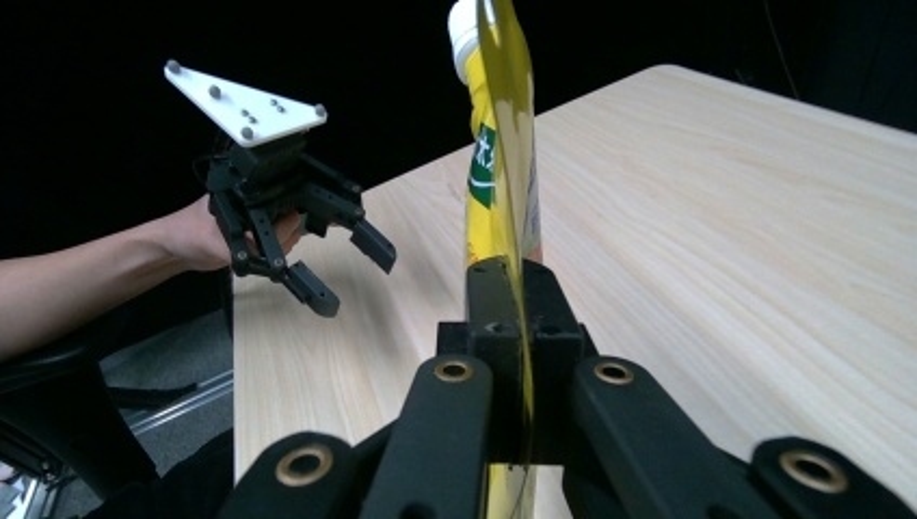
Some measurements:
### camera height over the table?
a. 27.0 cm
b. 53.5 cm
a. 27.0 cm

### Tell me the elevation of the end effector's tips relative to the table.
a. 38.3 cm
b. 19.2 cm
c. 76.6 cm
b. 19.2 cm

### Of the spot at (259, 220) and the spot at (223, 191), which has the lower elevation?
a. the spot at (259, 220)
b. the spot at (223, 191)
a. the spot at (259, 220)

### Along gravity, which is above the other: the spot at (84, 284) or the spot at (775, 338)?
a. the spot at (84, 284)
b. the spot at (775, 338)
a. the spot at (84, 284)

